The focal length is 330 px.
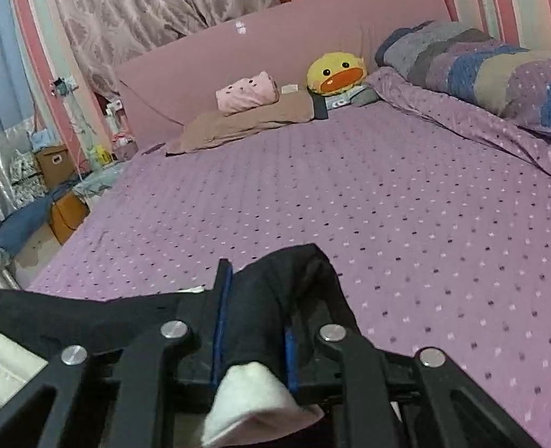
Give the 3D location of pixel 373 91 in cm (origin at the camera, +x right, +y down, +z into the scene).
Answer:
(44.4, -57.2, 132.8)

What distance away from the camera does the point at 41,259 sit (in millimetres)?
1579

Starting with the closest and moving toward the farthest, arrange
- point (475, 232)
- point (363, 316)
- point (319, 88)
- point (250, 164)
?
point (363, 316) → point (475, 232) → point (250, 164) → point (319, 88)

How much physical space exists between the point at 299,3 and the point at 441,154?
1260 mm

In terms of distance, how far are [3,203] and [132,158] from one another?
40.34 inches

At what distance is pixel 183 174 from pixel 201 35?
36.01 inches

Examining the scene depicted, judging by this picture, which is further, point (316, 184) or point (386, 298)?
point (316, 184)

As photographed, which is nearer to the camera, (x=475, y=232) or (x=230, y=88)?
(x=475, y=232)

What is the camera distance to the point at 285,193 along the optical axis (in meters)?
0.83

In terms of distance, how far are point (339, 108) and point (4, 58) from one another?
223.3cm

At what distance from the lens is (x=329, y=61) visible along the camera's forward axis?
1.45 m

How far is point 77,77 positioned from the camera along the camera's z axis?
1.70m

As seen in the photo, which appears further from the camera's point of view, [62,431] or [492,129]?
[492,129]

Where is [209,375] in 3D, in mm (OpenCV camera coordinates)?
(-15, 36, 72)

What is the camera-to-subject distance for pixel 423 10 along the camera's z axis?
4.583 ft

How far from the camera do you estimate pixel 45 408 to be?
0.05m

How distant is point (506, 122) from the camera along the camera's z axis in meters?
0.66

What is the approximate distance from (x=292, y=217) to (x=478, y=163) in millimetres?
460

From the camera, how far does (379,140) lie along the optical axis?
0.95 m

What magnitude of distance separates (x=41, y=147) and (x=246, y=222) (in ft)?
6.12

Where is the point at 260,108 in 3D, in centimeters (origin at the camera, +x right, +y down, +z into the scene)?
(-6.8, -55.2, 151.2)

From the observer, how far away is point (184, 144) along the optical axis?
1.48 m

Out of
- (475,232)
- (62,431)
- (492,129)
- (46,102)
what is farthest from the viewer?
(46,102)
